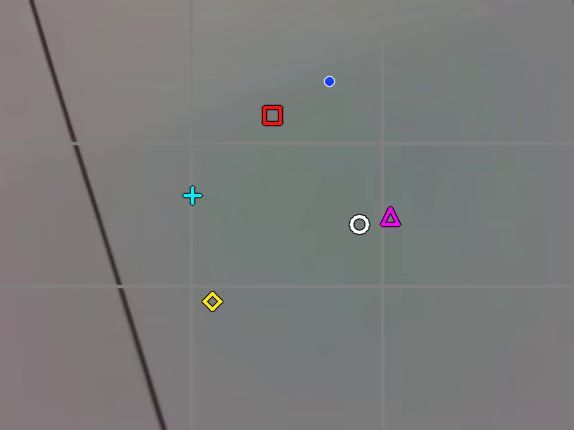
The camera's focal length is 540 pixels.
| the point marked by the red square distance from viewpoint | 36 centimeters |
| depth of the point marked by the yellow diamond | 34 centimeters |
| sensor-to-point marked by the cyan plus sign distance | 35 centimeters |
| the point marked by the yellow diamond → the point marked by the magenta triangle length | 13 centimeters |
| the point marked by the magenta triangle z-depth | 35 centimeters |
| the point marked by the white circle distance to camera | 35 centimeters |
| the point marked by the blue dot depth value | 37 centimeters |
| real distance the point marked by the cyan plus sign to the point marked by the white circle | 11 centimeters |
